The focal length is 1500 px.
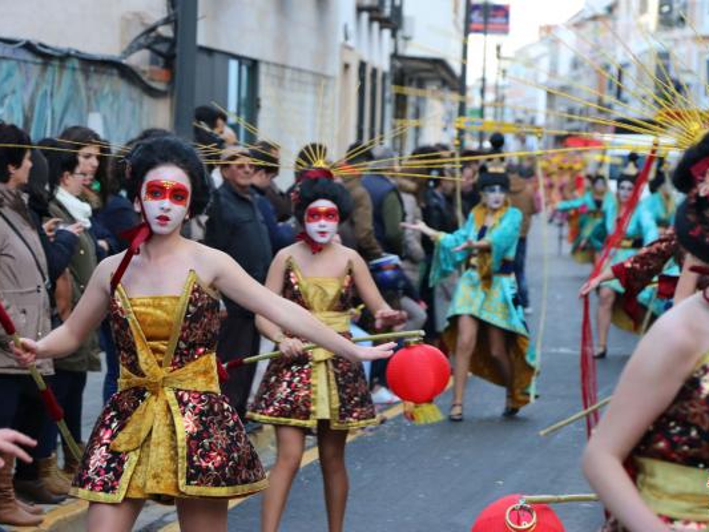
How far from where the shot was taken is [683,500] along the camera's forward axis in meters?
3.45

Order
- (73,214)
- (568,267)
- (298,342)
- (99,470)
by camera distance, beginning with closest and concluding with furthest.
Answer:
(99,470)
(298,342)
(73,214)
(568,267)

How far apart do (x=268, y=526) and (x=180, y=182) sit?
6.25ft

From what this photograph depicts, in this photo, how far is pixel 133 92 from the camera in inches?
583

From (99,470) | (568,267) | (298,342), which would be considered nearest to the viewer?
(99,470)

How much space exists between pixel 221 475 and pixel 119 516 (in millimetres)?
363

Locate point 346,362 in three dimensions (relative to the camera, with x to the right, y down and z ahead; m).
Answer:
(-0.04, 0.44, 6.86)

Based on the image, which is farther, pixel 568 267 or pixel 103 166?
pixel 568 267

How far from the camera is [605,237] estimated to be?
1755cm

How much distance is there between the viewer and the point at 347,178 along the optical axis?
11.6 m

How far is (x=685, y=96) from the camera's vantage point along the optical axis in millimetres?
6126

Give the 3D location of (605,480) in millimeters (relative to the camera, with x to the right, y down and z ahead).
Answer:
(571, 488, 3396)

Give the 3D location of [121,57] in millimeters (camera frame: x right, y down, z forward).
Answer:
(-2224, -1989, 14338)

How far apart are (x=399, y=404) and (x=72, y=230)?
4757 mm

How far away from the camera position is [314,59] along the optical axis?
23.1 m

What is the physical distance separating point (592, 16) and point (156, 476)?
13.4 ft

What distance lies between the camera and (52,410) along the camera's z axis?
17.7 ft

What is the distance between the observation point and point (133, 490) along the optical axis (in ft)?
16.3

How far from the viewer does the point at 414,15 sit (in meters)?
40.1

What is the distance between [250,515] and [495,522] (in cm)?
330

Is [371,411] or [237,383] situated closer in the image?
[371,411]

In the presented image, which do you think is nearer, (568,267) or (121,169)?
(121,169)

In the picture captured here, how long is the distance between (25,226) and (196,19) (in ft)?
11.9
